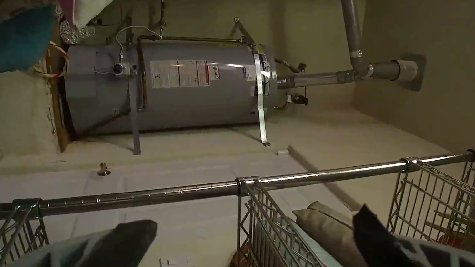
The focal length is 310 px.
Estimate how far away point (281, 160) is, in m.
1.978
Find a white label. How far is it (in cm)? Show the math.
Location: (191, 72)
Opposite edges: (150, 74), (210, 73)
Span in the image = √((210 - 150)² + (74 - 73)²) = 60 px
Physical span ≈ 38.7 cm
Depth = focal length · physical span / span in the image = 310 · 38.7 / 60 = 199.9 cm
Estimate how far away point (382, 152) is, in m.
2.102
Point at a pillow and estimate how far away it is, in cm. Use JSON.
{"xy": [331, 230], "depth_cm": 51.6}
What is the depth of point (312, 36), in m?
2.801
